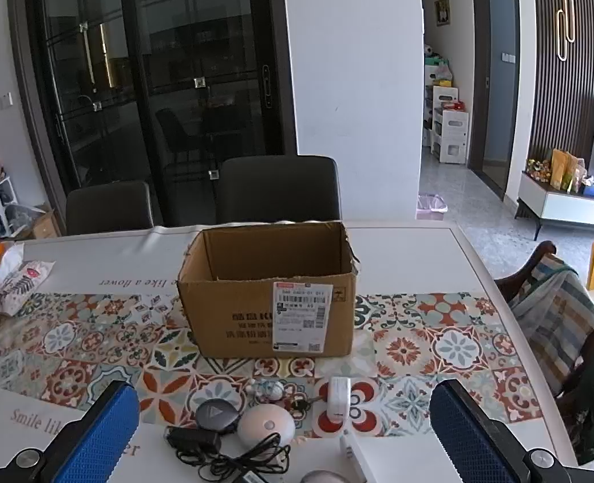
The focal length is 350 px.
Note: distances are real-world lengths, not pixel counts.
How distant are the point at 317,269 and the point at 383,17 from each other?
1.319 metres

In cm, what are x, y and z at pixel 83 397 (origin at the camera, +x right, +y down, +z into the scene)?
(-34.2, 24.0, 44.6)

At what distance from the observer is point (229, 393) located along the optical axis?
1.513ft

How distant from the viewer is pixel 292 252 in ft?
1.900

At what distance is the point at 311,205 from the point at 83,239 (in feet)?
2.308

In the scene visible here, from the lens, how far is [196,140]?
5.793ft

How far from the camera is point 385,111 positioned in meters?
1.532

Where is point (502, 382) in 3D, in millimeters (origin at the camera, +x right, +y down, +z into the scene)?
(311, 200, 433)

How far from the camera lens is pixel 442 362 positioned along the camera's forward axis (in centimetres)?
48.1

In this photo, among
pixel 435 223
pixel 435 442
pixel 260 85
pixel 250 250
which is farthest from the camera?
pixel 260 85

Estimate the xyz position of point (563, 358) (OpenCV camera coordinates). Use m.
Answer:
(0.480, 0.189, 0.471)

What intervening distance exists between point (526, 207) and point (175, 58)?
100.84 inches

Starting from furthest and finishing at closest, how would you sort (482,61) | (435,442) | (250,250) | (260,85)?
(482,61), (260,85), (250,250), (435,442)

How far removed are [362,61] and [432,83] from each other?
2867 millimetres

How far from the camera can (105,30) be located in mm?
1467

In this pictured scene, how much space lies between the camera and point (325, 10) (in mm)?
1312

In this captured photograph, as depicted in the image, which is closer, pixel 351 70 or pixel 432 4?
pixel 351 70

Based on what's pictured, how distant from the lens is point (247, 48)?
1520 millimetres

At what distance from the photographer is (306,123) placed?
5.203 feet

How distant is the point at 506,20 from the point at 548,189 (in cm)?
203.8

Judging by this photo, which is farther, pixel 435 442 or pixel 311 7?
pixel 311 7

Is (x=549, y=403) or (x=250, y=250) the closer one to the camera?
(x=549, y=403)

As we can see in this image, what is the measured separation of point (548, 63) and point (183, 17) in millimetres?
2425
